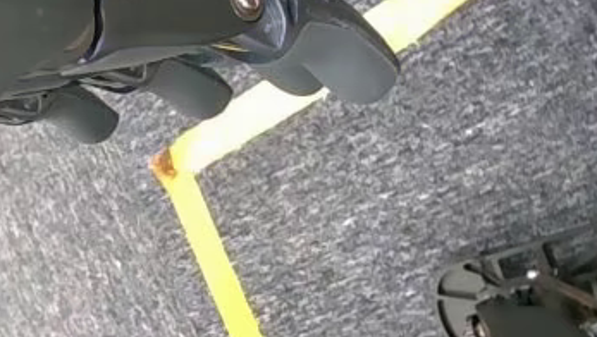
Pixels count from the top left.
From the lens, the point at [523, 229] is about 666 mm away.
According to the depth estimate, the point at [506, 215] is 671 mm from the camera.
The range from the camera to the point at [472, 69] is 670 mm.
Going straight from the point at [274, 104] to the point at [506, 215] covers 255 mm.
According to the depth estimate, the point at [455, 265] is 696 mm from the camera.
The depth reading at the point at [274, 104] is 780 mm.
